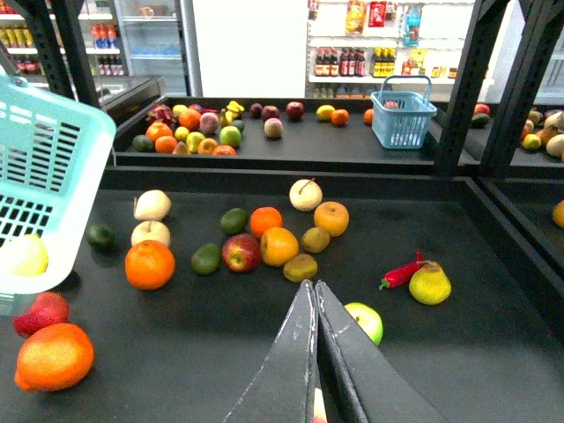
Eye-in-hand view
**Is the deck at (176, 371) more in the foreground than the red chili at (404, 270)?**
Yep.

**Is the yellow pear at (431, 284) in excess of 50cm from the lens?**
Yep.

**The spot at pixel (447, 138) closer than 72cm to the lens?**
Nope.

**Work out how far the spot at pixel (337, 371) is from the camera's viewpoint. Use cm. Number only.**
7.2

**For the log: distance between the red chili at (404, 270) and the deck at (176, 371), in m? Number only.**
0.470

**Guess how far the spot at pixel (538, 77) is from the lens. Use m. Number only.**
0.873

